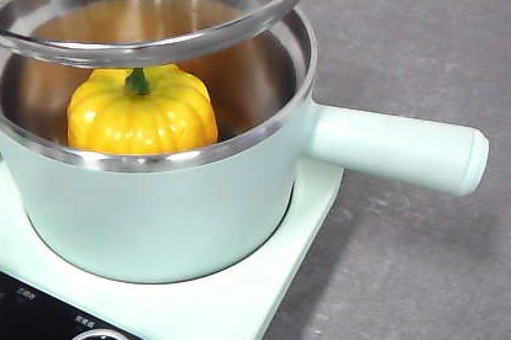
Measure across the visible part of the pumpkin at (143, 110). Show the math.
Physical size: about 7.7 cm
Endpoints: (66, 116), (213, 106)
Apparent size = sqrt((213 - 66)^2 + (116 - 106)^2) = 147 px
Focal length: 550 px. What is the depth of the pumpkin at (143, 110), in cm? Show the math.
Distance from the camera = focal length * physical size / apparent size = 550 * 7.7 / 147 = 28.8 cm
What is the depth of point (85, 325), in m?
0.263
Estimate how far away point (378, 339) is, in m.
0.326
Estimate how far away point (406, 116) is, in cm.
44.7
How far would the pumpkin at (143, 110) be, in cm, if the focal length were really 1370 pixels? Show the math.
Distance from the camera = focal length * physical size / apparent size = 1370 * 7.7 / 147 = 71.8 cm
